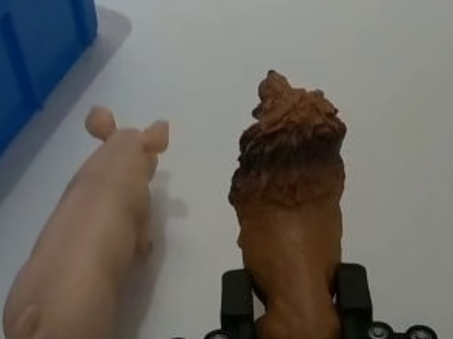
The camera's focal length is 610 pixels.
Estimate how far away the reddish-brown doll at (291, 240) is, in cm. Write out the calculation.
Physical span ~ 2.8 cm
Opposite edges: (238, 239), (341, 242)
Apparent span = sqrt((341 - 238)**2 + (242 - 239)**2) = 103 px
Depth = focal length * physical span / apparent span = 610 * 2.8 / 103 = 16.6 cm
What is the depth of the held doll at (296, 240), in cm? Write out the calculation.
Physical span ~ 2.8 cm
Opposite edges: (239, 239), (340, 242)
Apparent span = sqrt((340 - 239)**2 + (242 - 239)**2) = 101 px
Depth = focal length * physical span / apparent span = 610 * 2.8 / 101 = 16.9 cm
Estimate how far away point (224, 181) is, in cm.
25.8
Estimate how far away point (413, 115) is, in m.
0.291
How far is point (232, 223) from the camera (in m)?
0.244
